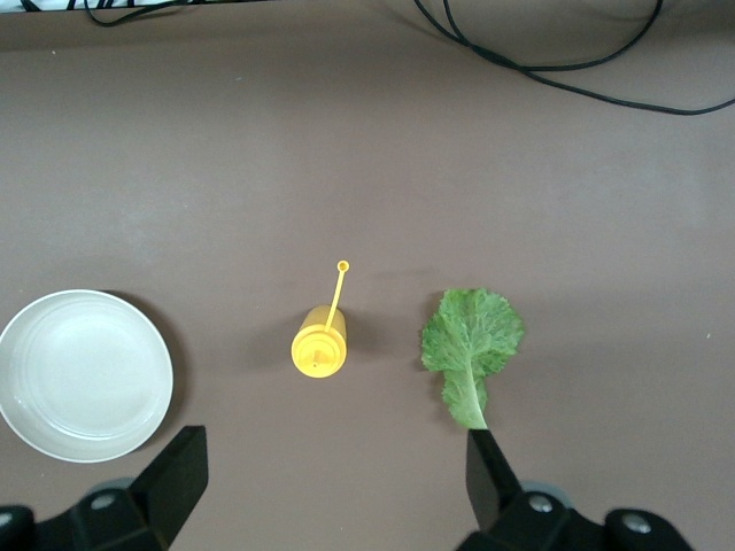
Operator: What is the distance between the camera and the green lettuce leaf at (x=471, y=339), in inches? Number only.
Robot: 20.2
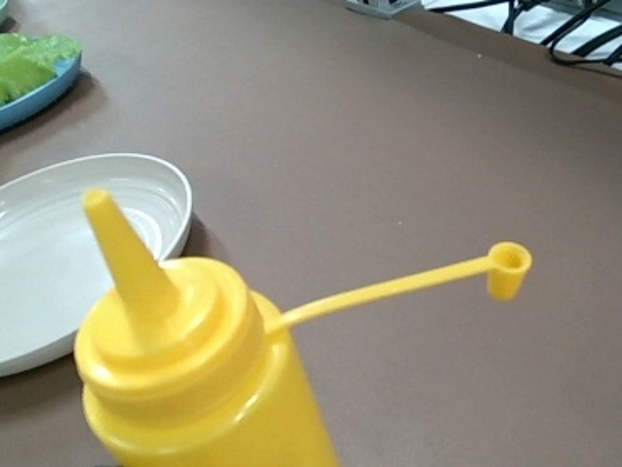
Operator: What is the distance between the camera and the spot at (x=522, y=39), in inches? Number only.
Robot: 21.2
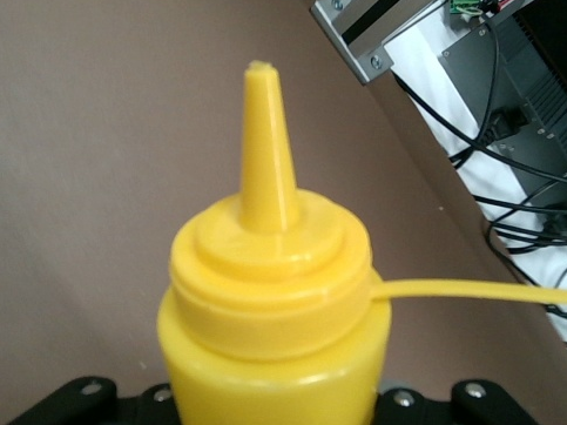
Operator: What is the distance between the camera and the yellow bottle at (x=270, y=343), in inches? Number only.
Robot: 3.2
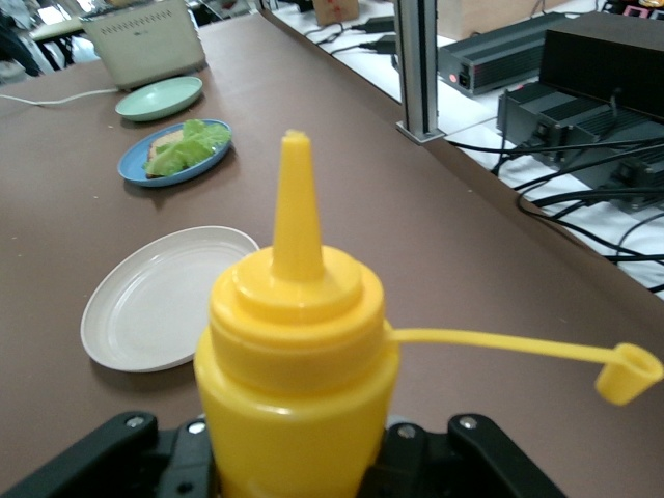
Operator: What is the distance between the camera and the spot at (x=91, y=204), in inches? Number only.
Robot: 25.5
